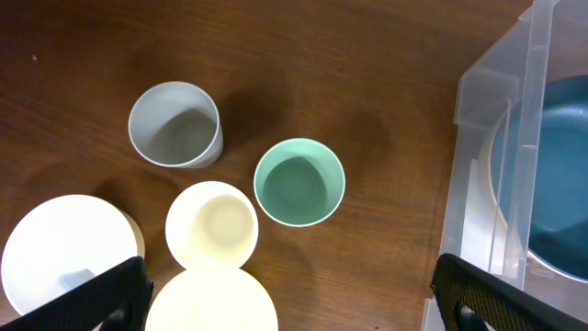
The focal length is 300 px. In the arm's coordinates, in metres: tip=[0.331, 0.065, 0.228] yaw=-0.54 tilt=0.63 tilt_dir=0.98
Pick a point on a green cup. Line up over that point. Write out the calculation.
Green cup: at (299, 181)
Where the gripper would land: (284, 234)
Offset right in the image ≈ 0.015 m
Offset up in the image ≈ 0.059 m
Image right, in the arm's axes = (cos(yaw), sin(yaw)) = (cos(-0.54), sin(-0.54)) = (0.858, -0.514)
Image up, in the arm's axes = (-sin(yaw), cos(yaw)) = (0.514, 0.858)
Move = offset right * image right + offset up * image up = 0.015 * (0.858, -0.514) + 0.059 * (0.514, 0.858) = (0.043, 0.043) m
Target = tip + move = (0.331, 0.065) + (0.043, 0.043) = (0.374, 0.108) m
Length of the move = sqrt(0.043^2 + 0.043^2) = 0.061 m
Already lined up (within 0.02 m)? 0.061 >= 0.02, so no
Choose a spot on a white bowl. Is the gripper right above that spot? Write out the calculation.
White bowl: at (65, 252)
Where the gripper would land: (284, 234)
Offset right in the image ≈ -0.232 m
Offset up in the image ≈ -0.020 m
Image right, in the arm's axes = (cos(yaw), sin(yaw)) = (cos(-0.54), sin(-0.54)) = (0.858, -0.514)
Image up, in the arm's axes = (-sin(yaw), cos(yaw)) = (0.514, 0.858)
Move = offset right * image right + offset up * image up = -0.232 * (0.858, -0.514) + (-0.020) * (0.514, 0.858) = (-0.209, 0.102) m
Target = tip + move = (0.331, 0.065) + (-0.209, 0.102) = (0.122, 0.167) m
Length of the move = sqrt((-0.209)^2 + 0.102^2) = 0.233 m
Lined up (within 0.02 m)? 0.233 >= 0.02, so no
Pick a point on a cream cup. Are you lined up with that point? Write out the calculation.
Cream cup: at (210, 225)
Where the gripper would land: (284, 234)
Offset right in the image ≈ -0.081 m
Offset up in the image ≈ 0.009 m
Image right, in the arm's axes = (cos(yaw), sin(yaw)) = (cos(-0.54), sin(-0.54)) = (0.858, -0.514)
Image up, in the arm's axes = (-sin(yaw), cos(yaw)) = (0.514, 0.858)
Move = offset right * image right + offset up * image up = -0.081 * (0.858, -0.514) + 0.009 * (0.514, 0.858) = (-0.065, 0.049) m
Target = tip + move = (0.331, 0.065) + (-0.065, 0.049) = (0.266, 0.114) m
Length of the move = sqrt((-0.065)^2 + 0.049^2) = 0.081 m
Lined up (within 0.02 m)? 0.081 >= 0.02, so no
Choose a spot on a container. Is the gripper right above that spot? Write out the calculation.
Container: at (479, 119)
Where the gripper would land: (284, 234)
Offset right in the image ≈ 0.223 m
Offset up in the image ≈ 0.131 m
Image right, in the arm's axes = (cos(yaw), sin(yaw)) = (cos(-0.54), sin(-0.54)) = (0.858, -0.514)
Image up, in the arm's axes = (-sin(yaw), cos(yaw)) = (0.514, 0.858)
Move = offset right * image right + offset up * image up = 0.223 * (0.858, -0.514) + 0.131 * (0.514, 0.858) = (0.259, -0.002) m
Target = tip + move = (0.331, 0.065) + (0.259, -0.002) = (0.590, 0.063) m
Length of the move = sqrt(0.259^2 + (-0.002)^2) = 0.259 m
Lined up (within 0.02 m)? 0.259 >= 0.02, so no
